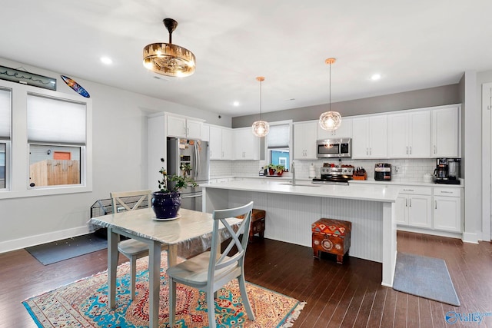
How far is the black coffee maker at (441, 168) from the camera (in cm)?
425.0
